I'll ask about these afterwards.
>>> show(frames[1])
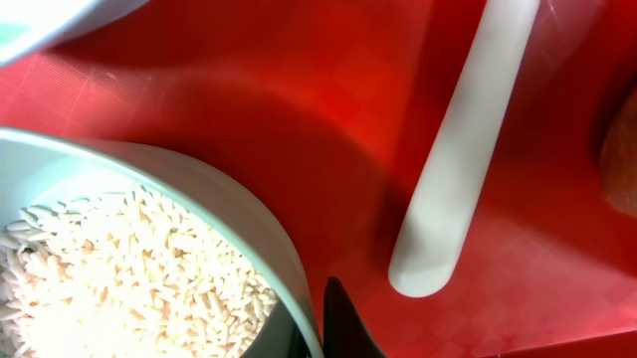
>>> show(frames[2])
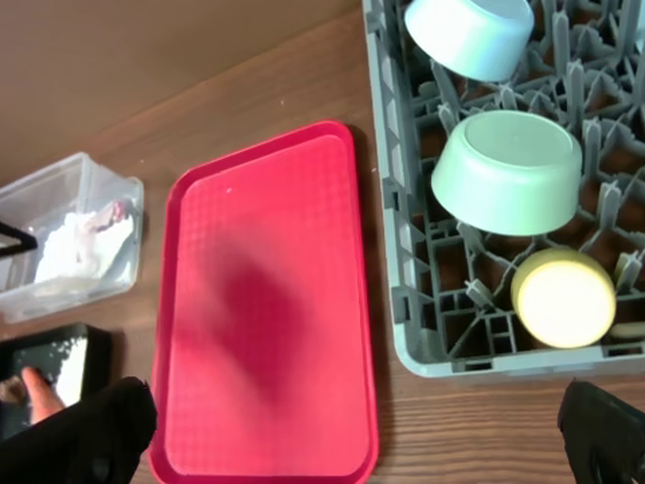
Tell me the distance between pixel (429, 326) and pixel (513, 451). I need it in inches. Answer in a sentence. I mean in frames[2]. The direct distance between pixel (429, 326) and pixel (513, 451) works out to 4.8 inches.
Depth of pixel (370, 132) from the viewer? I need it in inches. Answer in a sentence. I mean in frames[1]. The distance from the camera to pixel (370, 132) comes out to 3.8 inches.
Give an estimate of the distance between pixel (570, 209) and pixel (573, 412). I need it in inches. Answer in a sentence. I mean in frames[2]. Measured point to point, pixel (570, 209) and pixel (573, 412) are 10.4 inches apart.
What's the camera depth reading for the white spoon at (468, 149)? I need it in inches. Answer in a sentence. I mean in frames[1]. From the lens, the white spoon at (468, 149) is about 3.4 inches away.
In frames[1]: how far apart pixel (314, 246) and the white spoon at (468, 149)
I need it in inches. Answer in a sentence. From pixel (314, 246) to the white spoon at (468, 149) it is 2.2 inches.
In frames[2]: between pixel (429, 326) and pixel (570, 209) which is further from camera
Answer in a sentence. Checking pixel (429, 326) against pixel (570, 209), the farther from the camera turns out to be pixel (429, 326).
